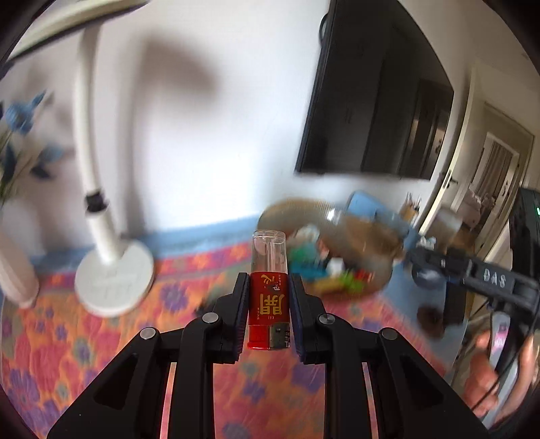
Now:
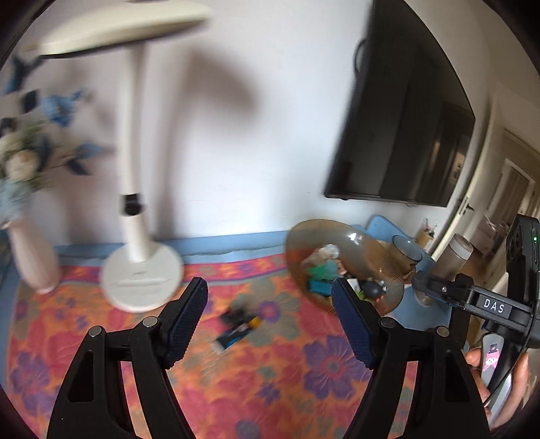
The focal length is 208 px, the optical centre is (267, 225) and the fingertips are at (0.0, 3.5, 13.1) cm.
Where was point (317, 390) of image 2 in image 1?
[307, 383]
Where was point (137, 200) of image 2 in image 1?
[100, 198]
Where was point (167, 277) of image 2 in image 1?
[137, 275]
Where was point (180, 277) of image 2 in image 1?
[151, 274]
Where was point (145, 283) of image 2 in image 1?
[117, 284]
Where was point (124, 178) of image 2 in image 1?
[84, 176]
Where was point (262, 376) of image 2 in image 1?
[245, 372]
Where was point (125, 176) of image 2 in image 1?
[85, 174]
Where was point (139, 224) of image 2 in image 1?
[104, 223]
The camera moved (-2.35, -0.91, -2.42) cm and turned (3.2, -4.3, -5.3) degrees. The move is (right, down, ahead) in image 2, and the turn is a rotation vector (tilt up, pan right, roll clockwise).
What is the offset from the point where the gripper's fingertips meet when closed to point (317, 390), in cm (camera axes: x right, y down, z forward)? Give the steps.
Same point in image 1: (307, 383)
Lens distortion: too large to triangulate
Estimated depth ≈ 22.1 cm
Right of the camera ≈ 7.1 cm
Down from the camera ≈ 23.5 cm
Offset = (right, down, depth) − fingertips = (7.1, 23.5, 22.1) − (0.0, 3.5, 13.1) = (7.1, 20.0, 9.0) cm
Between the fingers? no
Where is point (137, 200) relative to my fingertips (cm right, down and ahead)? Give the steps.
Same point in image 1: (100, 198)
Lens distortion: too large to triangulate
Estimated depth ≈ 27.7 cm
Right of the camera ≈ -20.2 cm
Down from the camera ≈ -3.9 cm
Offset = (right, down, depth) − fingertips = (-20.2, -3.9, 27.7) − (0.0, 3.5, 13.1) = (-20.2, -7.4, 14.6) cm
Between the fingers? no
